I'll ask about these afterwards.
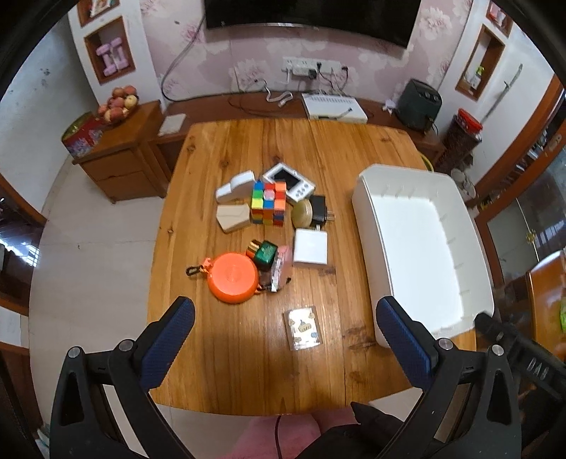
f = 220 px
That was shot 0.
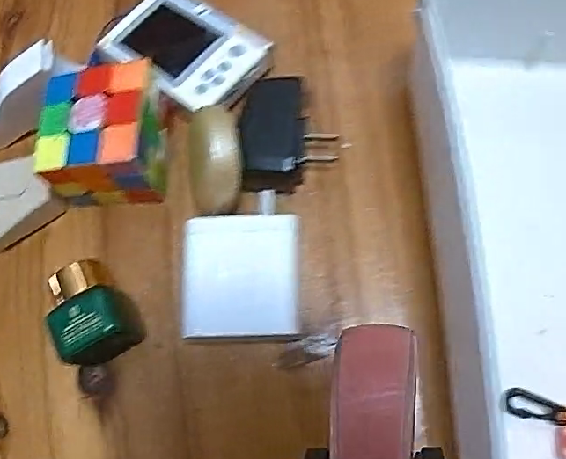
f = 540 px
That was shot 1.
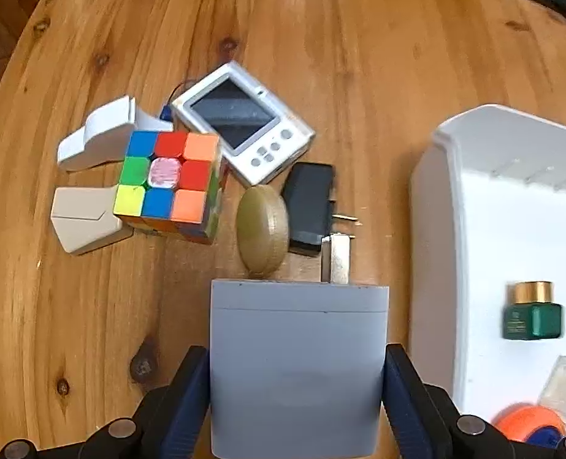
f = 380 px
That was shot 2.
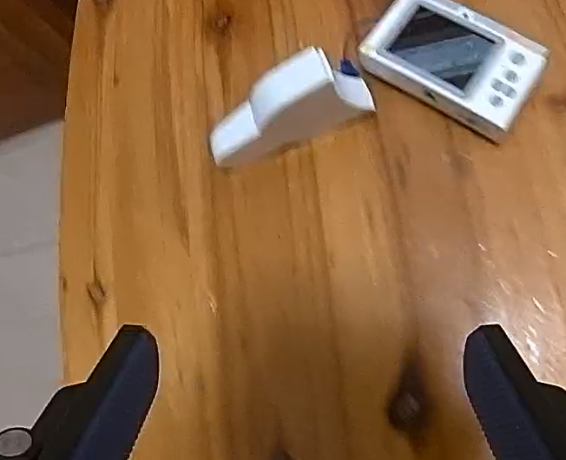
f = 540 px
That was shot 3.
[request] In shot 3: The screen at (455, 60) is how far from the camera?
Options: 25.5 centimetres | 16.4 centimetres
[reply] 25.5 centimetres
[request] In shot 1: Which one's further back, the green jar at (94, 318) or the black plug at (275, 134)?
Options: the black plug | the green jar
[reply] the black plug
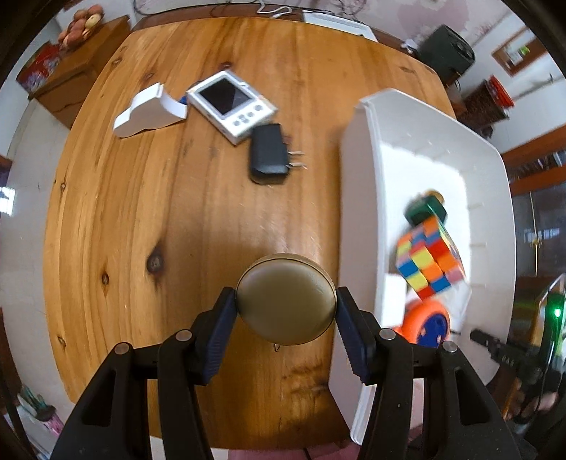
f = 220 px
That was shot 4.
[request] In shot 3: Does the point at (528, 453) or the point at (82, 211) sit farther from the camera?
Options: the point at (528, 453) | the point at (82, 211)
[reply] the point at (82, 211)
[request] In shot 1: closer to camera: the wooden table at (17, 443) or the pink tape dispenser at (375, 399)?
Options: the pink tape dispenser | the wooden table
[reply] the pink tape dispenser
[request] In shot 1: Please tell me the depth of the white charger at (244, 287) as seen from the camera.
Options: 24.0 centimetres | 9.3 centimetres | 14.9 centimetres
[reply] 24.0 centimetres
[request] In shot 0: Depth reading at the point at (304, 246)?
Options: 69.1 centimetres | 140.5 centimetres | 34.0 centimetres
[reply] 34.0 centimetres
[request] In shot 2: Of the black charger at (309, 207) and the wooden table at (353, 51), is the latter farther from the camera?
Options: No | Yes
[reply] Yes
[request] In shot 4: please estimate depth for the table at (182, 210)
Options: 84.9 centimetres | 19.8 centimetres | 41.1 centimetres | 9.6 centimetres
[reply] 19.8 centimetres
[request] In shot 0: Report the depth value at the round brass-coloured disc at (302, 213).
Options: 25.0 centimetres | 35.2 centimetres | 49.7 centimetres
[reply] 35.2 centimetres
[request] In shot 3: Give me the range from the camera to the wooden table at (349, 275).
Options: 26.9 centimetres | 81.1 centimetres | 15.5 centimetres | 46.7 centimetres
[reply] 26.9 centimetres
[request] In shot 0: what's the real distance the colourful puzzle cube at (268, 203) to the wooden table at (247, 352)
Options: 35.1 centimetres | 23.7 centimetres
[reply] 23.7 centimetres
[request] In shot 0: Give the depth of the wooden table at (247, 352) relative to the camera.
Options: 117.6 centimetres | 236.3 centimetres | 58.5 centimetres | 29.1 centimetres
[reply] 29.1 centimetres
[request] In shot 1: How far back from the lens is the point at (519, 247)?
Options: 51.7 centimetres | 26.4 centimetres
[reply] 26.4 centimetres
